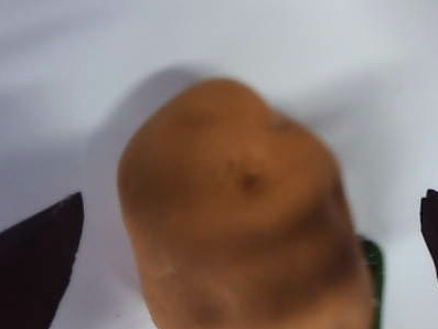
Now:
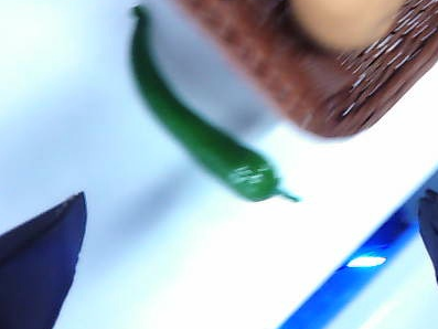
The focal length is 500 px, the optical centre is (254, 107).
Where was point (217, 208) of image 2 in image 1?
out of view
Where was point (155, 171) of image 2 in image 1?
out of view
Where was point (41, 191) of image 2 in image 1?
out of view
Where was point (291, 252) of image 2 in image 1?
out of view
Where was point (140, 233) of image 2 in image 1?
out of view
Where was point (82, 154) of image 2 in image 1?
out of view
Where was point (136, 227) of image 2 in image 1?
out of view
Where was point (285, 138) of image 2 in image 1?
out of view
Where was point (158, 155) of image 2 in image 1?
out of view
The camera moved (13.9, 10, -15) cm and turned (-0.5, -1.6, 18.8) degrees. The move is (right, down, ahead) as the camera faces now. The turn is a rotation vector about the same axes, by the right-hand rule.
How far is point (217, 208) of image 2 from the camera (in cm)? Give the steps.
Same point in image 1: out of view, so can't triangulate
Estimated depth: about 32.3 cm
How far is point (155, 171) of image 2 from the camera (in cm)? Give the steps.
Same point in image 1: out of view, so can't triangulate
Estimated depth: about 31.4 cm
